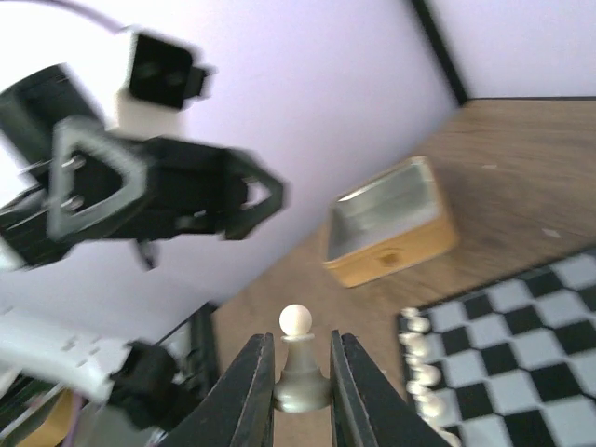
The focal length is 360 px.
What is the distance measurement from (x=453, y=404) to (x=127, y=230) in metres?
0.304

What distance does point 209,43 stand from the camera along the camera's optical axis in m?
0.651

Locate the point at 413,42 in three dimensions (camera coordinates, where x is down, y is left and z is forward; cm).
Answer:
(-38.0, -24.5, 75.7)

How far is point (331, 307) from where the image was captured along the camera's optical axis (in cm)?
54.0

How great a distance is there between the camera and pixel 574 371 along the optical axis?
0.282 meters

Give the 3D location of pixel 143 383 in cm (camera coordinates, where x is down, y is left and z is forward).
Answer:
(19.7, 18.8, 44.4)

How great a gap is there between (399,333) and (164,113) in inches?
13.19

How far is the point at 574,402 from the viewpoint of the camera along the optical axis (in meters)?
0.268

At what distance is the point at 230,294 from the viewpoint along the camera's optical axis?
816mm

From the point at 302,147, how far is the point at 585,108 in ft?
1.549

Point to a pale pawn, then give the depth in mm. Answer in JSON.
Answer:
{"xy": [298, 358], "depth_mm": 85}

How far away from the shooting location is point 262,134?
727 mm

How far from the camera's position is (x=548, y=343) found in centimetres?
30.8

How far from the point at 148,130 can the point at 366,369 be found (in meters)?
0.226

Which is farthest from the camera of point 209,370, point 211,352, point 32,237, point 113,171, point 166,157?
point 211,352

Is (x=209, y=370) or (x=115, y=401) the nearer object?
(x=115, y=401)

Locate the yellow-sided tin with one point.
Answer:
(391, 228)

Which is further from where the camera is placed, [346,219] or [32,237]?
[346,219]

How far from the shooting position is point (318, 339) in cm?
50.6
